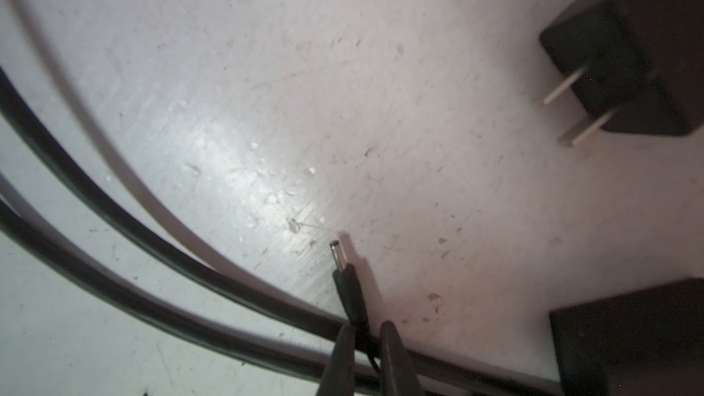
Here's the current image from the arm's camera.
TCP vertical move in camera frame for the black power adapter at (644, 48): Up.
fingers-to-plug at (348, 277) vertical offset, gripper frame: 0.7 inches up.
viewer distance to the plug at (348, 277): 3.7 inches.
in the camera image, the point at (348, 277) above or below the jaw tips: Above.
